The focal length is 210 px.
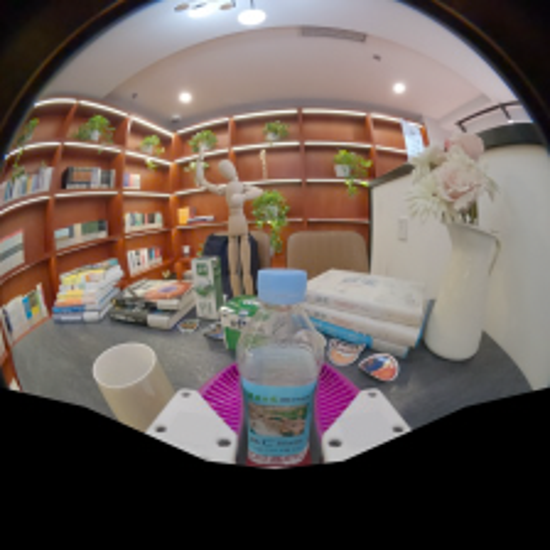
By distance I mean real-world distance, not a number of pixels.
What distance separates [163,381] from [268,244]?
974mm

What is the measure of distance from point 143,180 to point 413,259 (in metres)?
2.685

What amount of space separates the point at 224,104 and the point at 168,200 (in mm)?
1451

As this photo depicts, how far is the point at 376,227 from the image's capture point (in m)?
1.083

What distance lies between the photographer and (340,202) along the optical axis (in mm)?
2219

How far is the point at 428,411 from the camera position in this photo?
0.525 ft

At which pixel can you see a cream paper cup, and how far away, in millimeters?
[131, 384], 132 millimeters

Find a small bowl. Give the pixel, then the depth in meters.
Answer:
(379,367), 0.258 meters

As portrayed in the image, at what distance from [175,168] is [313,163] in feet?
5.501

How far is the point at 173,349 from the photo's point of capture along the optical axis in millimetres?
329

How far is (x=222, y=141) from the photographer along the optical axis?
2.196 meters

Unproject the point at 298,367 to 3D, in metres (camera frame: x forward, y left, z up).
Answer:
(0.098, -0.011, -0.046)

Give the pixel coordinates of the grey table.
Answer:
(74, 359)

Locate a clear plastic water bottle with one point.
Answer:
[281,376]

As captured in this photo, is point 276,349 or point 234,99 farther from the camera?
point 234,99

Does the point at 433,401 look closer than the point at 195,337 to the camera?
Yes

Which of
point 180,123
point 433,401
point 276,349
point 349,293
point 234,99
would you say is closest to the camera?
point 276,349

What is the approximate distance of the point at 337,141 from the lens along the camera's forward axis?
1879 millimetres

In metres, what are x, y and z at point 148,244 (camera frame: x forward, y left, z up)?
(2.237, 1.538, 0.355)

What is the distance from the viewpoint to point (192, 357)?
0.313 metres

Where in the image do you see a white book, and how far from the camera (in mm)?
(374,305), 308 mm

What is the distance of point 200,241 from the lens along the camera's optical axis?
102.42 inches
